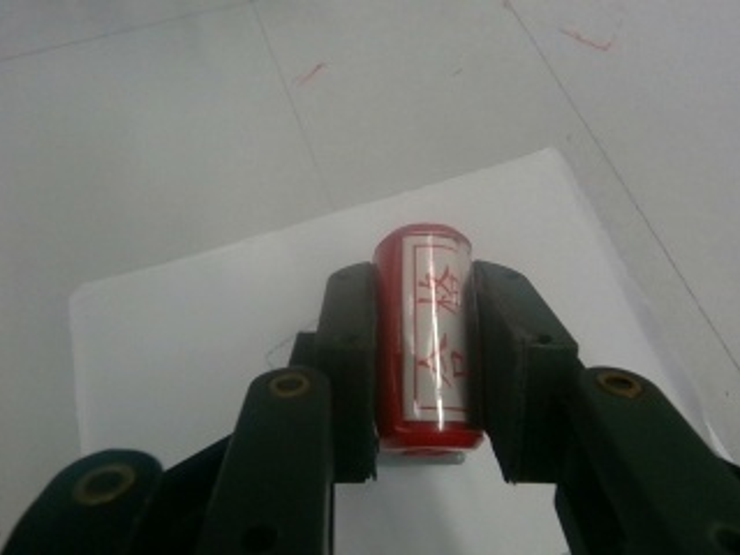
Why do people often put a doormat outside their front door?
It lets people wipe dirt and water off their shoes before going inside.
At what distance from the camera does the red cylindrical stamp @ column 422, row 336 appear?
3.5 inches
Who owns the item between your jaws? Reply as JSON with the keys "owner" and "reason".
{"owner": null, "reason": "The photo can't show who owns it."}
Depth reading at point column 459, row 109?
6.7 inches
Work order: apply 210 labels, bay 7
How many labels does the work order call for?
The work order calls for 210 labels.
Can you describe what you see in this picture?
Two dark gripper jaws hold a small red cylinder with a pale label bearing red characters, above a white sheet on a light surface with faint lines.
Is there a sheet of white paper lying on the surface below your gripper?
Yes, a white sheet of paper is lying there.
